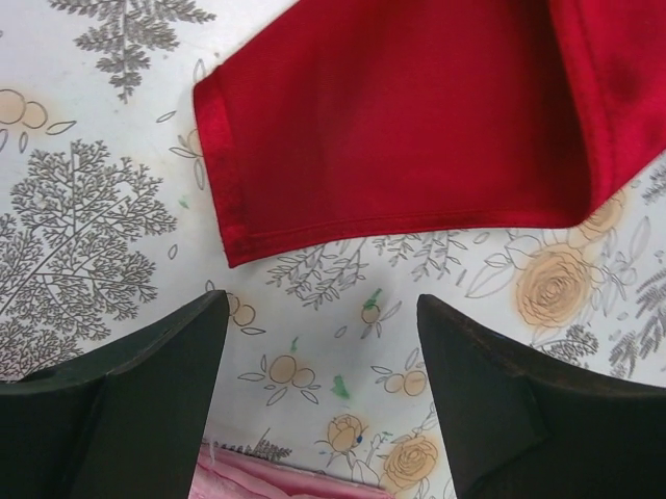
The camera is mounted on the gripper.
Q1. Camera distance of the surface at <40, 137> in inches? A rough figure will do.
A1. About 5 inches.

Q2. Checking: how far is the surface at <477, 358> from my camera right now in inches? A rough figure will do.
A2. Roughly 4 inches.

Q3. is the surface at <303, 300> more distant from the lens than the surface at <230, 88>
Return a boolean.
A3. True

Q4. Can you tell me whether the surface at <332, 171> or the surface at <509, 259> is closer to the camera?
A4. The surface at <332, 171>, I think.

Q5. Depth of the surface at <285, 255> from the viewer in inches? A rough figure will do.
A5. I'd estimate 6 inches.

